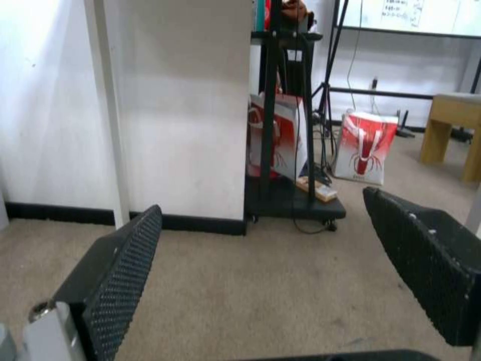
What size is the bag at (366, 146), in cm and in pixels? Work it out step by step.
True size ≈ 27.0 cm
Endpoints: (338, 142), (387, 150)
Size in the image = √((387 − 338)² + (150 − 142)²) = 50 px
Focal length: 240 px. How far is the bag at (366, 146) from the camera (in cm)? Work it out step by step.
Depth = focal length × true size / size in the image = 240 × 27.0 / 50 = 129.6 cm
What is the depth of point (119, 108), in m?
0.813
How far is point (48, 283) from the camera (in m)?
0.693
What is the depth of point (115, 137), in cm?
76.6
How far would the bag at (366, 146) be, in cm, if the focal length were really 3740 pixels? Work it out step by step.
Depth = focal length × true size / size in the image = 3740 × 27.0 / 50 = 2019.6 cm
